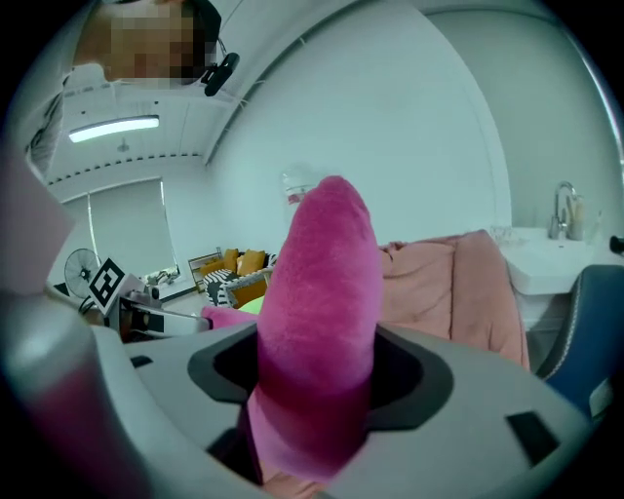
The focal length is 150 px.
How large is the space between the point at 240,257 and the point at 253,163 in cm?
133.0

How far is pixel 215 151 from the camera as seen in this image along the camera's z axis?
7.242ft

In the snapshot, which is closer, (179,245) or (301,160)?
(301,160)

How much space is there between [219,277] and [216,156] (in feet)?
7.310

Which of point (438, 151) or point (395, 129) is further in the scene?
point (395, 129)

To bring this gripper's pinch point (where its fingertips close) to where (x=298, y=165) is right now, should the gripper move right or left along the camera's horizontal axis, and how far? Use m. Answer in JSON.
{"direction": "left", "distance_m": 0.100}

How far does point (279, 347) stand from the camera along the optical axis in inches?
2.95

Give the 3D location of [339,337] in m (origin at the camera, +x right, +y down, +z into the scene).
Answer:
(0.013, 0.047, 0.071)

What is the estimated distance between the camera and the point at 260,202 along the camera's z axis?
1540mm

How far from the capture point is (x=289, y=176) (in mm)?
885

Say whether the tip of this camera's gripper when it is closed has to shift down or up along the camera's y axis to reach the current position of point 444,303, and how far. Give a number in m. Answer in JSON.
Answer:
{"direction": "down", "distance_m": 0.095}

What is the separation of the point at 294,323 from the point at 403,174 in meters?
0.867

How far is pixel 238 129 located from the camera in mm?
1556

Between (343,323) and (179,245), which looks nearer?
(343,323)

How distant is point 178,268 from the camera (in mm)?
2335

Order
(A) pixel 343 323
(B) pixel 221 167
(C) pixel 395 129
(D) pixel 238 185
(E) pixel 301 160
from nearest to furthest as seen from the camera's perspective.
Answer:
(A) pixel 343 323, (C) pixel 395 129, (E) pixel 301 160, (D) pixel 238 185, (B) pixel 221 167

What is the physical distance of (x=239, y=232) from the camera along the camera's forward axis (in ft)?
6.951

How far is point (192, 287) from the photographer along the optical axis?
2506mm

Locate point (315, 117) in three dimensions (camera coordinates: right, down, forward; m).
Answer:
(-0.001, -0.966, 0.863)

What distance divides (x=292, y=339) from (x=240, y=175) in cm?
219.5

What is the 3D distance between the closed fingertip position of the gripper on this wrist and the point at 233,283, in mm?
1326

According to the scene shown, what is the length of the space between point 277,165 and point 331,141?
1.955ft

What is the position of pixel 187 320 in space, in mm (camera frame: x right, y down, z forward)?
(-135, 74, 118)

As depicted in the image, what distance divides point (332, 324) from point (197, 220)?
3625mm

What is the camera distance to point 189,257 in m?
2.498

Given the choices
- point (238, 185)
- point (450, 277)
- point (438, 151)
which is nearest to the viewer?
point (450, 277)

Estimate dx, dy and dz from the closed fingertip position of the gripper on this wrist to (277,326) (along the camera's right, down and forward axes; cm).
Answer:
(-1.5, -0.8, -2.7)
